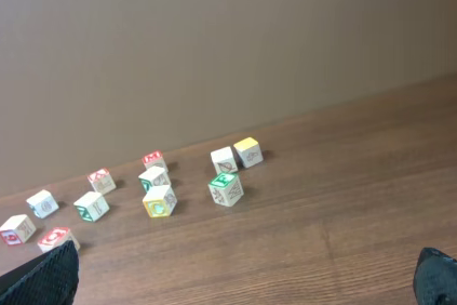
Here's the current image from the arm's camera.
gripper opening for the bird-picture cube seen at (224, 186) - 0.04 meters
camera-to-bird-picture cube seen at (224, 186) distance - 0.44 meters
